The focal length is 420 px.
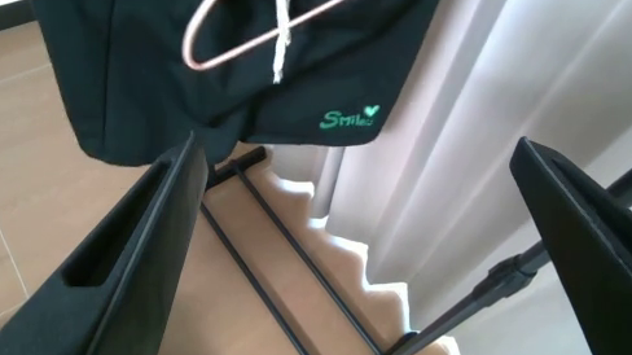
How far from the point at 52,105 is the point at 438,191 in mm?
1380

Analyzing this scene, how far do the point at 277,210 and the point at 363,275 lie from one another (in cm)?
34.7

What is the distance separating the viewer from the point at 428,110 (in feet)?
2.380

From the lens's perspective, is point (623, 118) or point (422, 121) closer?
point (623, 118)

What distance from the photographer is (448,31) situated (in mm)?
580

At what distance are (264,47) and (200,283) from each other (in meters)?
0.873

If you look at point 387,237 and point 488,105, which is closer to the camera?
point 488,105

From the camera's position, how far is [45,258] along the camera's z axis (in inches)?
47.50

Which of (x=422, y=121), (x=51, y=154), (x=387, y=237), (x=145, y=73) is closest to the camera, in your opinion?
(x=145, y=73)

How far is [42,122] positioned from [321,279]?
1.093 m

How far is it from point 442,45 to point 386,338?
889 mm

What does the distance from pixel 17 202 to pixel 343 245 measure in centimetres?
100.4

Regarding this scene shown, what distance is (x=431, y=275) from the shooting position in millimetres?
1091

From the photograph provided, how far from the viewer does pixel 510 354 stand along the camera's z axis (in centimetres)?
95.3

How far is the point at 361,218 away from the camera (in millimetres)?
1206

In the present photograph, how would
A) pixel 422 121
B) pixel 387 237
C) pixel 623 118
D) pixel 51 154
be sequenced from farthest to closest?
pixel 51 154, pixel 387 237, pixel 422 121, pixel 623 118

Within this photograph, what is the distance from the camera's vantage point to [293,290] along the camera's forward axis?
1.253m

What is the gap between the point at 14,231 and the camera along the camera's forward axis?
1.235m

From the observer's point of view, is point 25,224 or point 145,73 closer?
point 145,73

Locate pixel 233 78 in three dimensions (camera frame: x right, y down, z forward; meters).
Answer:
(-0.120, -0.146, 0.622)

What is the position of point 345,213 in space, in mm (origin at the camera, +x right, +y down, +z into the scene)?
(88, 103, 1218)

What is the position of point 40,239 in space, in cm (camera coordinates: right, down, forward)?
(-79.5, 17.8, 123.3)

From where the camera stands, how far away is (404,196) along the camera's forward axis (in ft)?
3.049
